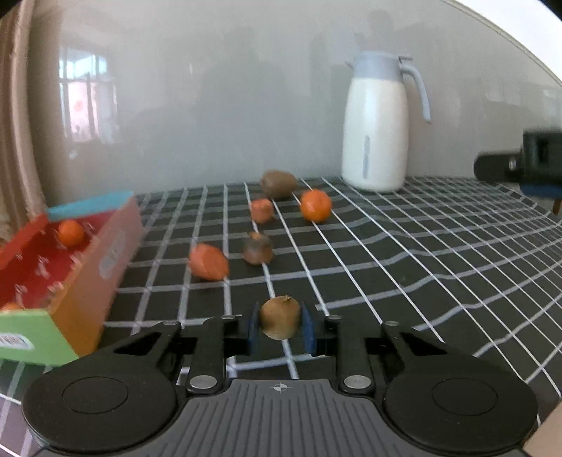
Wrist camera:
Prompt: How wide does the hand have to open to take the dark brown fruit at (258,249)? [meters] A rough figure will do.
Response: Approximately 0.03 meters.

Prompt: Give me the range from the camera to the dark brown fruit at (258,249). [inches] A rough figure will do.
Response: Roughly 10 inches from the viewpoint.

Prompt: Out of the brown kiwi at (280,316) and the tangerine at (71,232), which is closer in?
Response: Going with the brown kiwi.

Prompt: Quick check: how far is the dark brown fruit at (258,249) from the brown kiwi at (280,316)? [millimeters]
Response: About 140 millimeters apart.

